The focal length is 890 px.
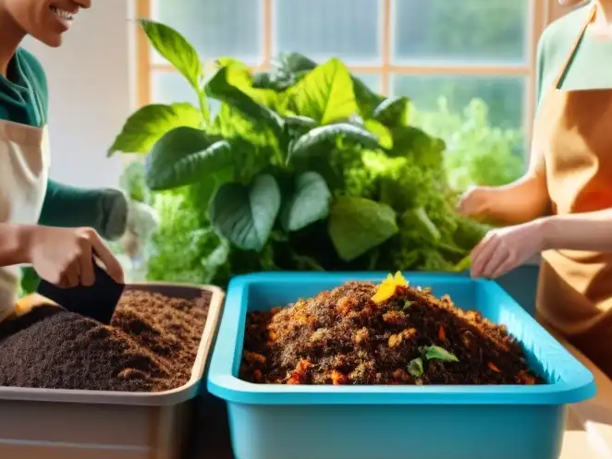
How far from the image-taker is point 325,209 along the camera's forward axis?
1376 millimetres

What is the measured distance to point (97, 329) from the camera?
0.93 metres

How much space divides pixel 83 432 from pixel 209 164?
68 centimetres

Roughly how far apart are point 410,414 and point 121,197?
0.74 m

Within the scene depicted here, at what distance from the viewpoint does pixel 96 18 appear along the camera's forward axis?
240 cm

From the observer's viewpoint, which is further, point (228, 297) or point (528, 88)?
point (528, 88)

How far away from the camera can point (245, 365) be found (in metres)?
0.96

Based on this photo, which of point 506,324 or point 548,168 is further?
point 548,168

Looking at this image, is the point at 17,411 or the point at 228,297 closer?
the point at 17,411

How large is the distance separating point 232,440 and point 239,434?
7 cm

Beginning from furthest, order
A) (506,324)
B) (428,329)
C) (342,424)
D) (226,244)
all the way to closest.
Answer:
(226,244), (506,324), (428,329), (342,424)

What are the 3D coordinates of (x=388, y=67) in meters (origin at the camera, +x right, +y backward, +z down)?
(0.24, -2.57, -0.47)

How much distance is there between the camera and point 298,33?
2580mm

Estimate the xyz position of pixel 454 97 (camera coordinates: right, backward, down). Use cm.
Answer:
(43, -259, -39)

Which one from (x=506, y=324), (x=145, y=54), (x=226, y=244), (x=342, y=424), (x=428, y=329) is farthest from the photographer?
(x=145, y=54)

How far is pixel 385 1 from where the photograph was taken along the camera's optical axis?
2.55m

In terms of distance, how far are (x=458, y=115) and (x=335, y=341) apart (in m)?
1.64

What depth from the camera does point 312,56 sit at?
259cm

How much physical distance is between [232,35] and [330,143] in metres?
1.21

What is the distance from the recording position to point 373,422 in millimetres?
803

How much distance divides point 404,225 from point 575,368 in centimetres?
68

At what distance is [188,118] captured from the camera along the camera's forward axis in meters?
1.59

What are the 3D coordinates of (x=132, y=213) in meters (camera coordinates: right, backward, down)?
(-0.28, -1.42, -0.03)
